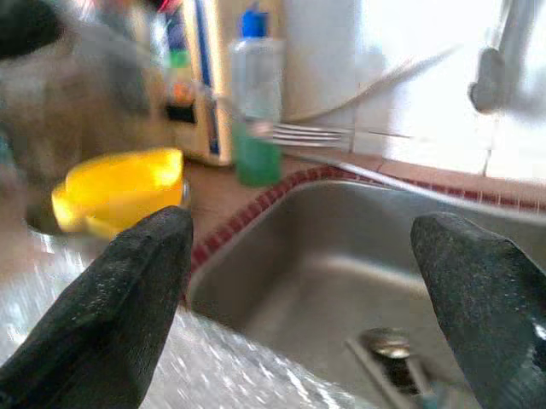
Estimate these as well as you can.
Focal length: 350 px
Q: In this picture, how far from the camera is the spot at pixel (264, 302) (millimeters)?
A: 428 mm
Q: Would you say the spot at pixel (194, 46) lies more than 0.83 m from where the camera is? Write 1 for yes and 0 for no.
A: 0
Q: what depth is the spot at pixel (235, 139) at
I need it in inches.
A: 16.4 in
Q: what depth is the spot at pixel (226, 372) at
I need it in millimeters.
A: 182 mm
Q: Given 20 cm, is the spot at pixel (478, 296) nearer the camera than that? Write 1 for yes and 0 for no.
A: 1
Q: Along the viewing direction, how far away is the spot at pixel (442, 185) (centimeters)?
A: 43.5 cm
